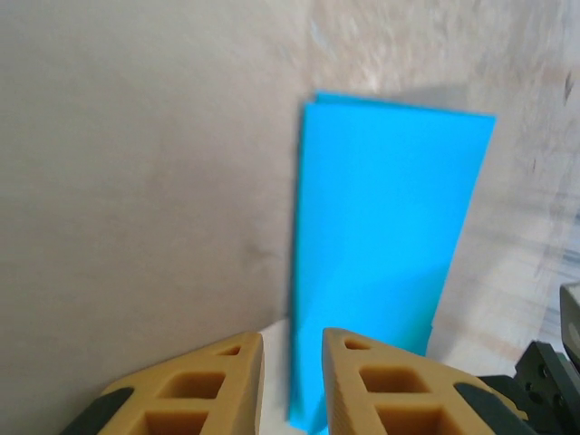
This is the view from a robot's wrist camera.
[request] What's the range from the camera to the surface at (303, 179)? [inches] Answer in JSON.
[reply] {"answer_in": 3.5}
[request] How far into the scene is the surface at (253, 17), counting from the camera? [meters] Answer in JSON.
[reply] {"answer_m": 0.069}
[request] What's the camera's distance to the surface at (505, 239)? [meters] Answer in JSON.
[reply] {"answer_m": 0.262}
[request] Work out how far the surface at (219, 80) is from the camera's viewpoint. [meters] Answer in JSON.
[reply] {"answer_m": 0.067}
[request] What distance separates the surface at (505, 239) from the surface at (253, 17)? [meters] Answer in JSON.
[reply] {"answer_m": 0.263}
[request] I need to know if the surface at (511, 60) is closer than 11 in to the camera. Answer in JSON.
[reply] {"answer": true}
